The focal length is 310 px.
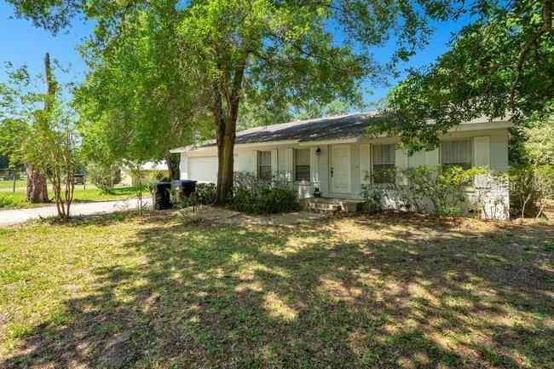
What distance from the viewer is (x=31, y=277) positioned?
4.64 m

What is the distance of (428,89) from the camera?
5523mm

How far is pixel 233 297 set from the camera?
3.78 metres

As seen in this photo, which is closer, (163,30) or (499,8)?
(499,8)

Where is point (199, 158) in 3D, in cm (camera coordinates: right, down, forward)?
(-441, -146, 1781)

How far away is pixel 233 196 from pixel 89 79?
20.4 feet

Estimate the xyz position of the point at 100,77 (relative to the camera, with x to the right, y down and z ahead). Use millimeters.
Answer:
(-5471, -3296, 9633)

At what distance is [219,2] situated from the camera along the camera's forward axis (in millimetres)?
6859

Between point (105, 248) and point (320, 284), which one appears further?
point (105, 248)

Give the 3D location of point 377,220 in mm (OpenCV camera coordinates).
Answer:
(2924, 1037, 9016)

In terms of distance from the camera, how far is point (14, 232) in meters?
7.89

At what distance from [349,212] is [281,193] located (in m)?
2.46

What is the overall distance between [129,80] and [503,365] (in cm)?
886

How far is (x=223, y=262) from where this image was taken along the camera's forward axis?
523cm

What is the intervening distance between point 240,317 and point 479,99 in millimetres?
5437

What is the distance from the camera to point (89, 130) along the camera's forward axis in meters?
8.39

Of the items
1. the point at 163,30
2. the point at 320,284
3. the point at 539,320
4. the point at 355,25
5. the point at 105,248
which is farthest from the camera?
the point at 355,25

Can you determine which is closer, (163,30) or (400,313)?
(400,313)

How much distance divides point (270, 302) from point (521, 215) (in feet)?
28.8

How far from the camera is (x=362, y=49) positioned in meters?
9.73

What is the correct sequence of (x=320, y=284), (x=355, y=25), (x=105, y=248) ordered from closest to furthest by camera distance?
(x=320, y=284), (x=105, y=248), (x=355, y=25)

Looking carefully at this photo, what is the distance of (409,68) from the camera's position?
228 inches

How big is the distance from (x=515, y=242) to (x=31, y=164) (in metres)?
12.4
